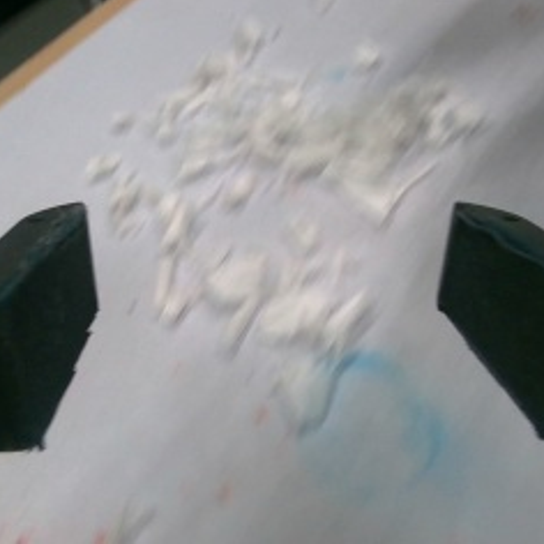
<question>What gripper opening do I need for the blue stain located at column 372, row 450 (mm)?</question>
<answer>37mm</answer>
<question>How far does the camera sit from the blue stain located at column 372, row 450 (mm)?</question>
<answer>161mm</answer>
